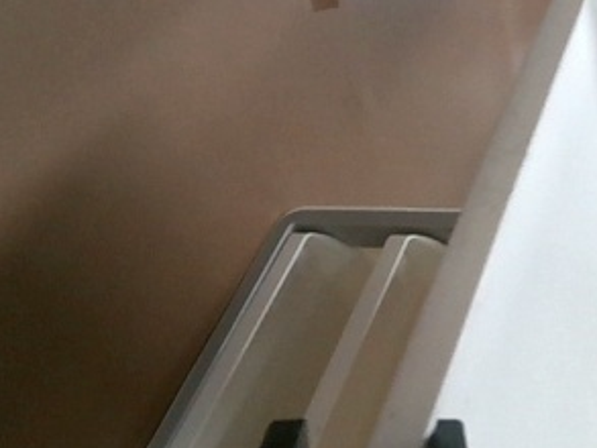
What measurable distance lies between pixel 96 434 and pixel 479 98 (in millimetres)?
452

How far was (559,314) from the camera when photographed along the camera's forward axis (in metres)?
0.256

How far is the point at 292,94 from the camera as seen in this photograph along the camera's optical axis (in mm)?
461

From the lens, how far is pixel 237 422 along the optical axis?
38.9cm

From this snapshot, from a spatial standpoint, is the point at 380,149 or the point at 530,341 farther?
the point at 380,149

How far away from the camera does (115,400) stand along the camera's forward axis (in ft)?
1.212

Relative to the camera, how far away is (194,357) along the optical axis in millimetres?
409

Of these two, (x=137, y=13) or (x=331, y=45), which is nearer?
(x=137, y=13)

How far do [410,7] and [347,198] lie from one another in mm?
164

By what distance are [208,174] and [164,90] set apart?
50 mm

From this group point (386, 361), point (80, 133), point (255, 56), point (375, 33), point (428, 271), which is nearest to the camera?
point (80, 133)

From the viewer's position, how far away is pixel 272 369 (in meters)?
0.406

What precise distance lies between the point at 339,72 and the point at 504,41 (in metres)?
0.297

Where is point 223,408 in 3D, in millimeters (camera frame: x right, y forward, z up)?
(-34, 388, -86)

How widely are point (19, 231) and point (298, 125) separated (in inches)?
7.41

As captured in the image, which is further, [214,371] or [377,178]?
[377,178]

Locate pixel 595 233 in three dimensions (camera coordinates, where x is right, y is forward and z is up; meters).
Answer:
(0.109, 0.278, -0.004)

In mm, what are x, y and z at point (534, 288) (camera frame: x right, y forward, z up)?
(74, 241, -20)

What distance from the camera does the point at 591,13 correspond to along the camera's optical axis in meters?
0.249

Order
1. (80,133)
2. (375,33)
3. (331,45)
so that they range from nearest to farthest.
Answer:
(80,133)
(331,45)
(375,33)

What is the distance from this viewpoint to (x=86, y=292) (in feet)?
1.161

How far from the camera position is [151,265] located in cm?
38.3

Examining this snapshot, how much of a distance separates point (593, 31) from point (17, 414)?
26.1 cm
